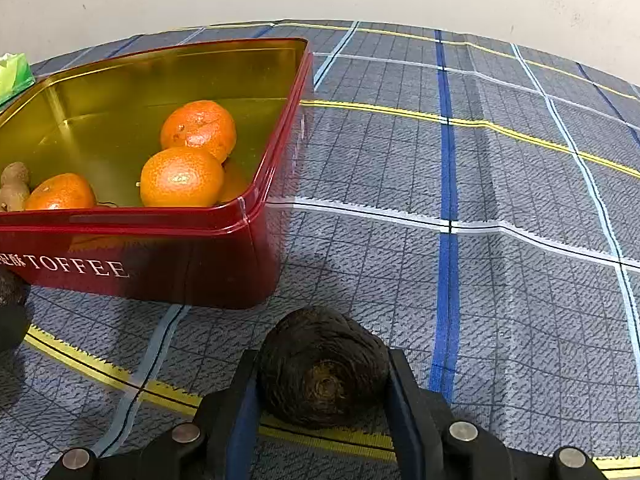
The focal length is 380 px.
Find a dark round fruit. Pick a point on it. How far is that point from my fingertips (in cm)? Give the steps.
Where the fingertips would meet: pixel (325, 369), depth ≈ 12.9 cm
Dark round fruit: pixel (322, 367), depth ≈ 10.2 cm
Forward = object depth - fingertip depth = 10.2 - 12.9 = -2.7 cm
Right of the fingertips ≈ -0.1 cm
Down from the fingertips ≈ -0.8 cm
Straight-line distance = √(forward² + right² + down²) = √((-2.7)² + (-0.1)² + (-0.8)²) = 2.8 cm
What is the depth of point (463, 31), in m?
0.49
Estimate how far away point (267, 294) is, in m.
0.15
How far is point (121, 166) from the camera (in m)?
0.21
